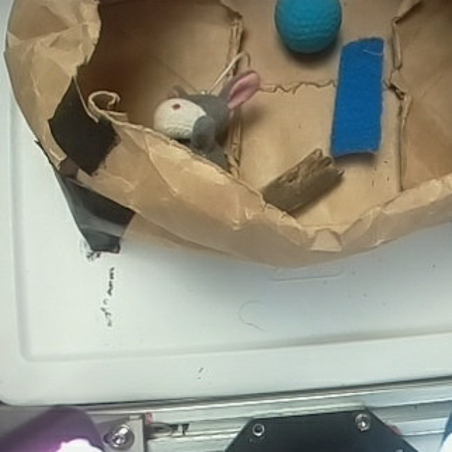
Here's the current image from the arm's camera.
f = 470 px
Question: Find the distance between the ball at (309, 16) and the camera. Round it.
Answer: That's 26 centimeters.

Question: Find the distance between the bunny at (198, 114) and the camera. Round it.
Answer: That's 24 centimeters.

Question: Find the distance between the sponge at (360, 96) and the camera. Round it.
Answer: That's 27 centimeters.

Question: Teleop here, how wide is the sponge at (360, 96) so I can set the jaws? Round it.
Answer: The sponge at (360, 96): about 3 centimeters.

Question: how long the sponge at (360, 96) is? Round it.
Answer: Approximately 7 centimeters.

